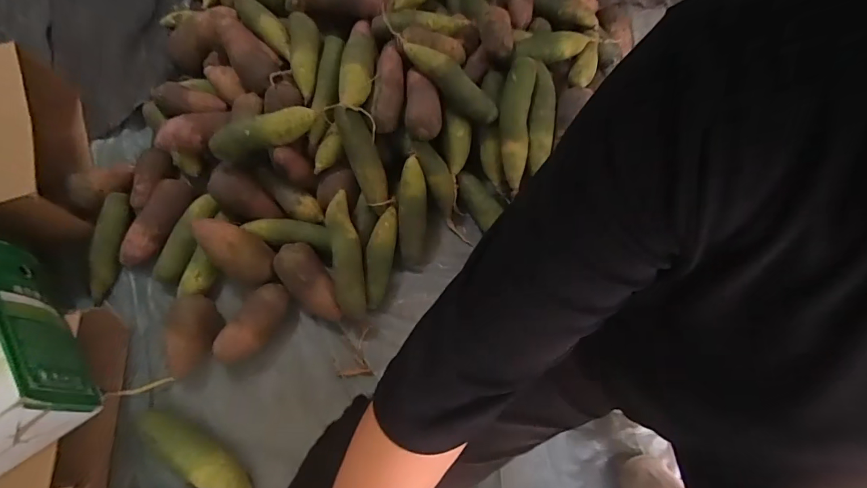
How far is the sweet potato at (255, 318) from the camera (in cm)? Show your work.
Edge pixels: (283, 285), (223, 362)
Real size ≈ 16.7 cm
Apparent size = √((283 - 223)² + (362 - 285)²) = 98 px
Focal length ≈ 430 px
Distance = focal length · real size / apparent size = 430 · 16.7 / 98 = 73.3 cm
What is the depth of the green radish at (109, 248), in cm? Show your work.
Edge pixels: (120, 192), (95, 304)
Real size ≈ 21.7 cm
Apparent size = √((120 - 95)² + (304 - 192)²) = 115 px
Distance = focal length · real size / apparent size = 430 · 21.7 / 115 = 81.1 cm
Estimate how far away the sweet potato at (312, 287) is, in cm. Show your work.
Edge pixels: (284, 245), (337, 321)
Real size ≈ 16.5 cm
Apparent size = √((337 - 284)² + (321 - 245)²) = 93 px
Distance = focal length · real size / apparent size = 430 · 16.5 / 93 = 76.3 cm
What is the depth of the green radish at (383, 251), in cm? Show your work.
Edge pixels: (390, 206), (371, 309)
Real size ≈ 19.3 cm
Apparent size = √((390 - 371)² + (309 - 206)²) = 105 px
Distance = focal length · real size / apparent size = 430 · 19.3 / 105 = 79.0 cm
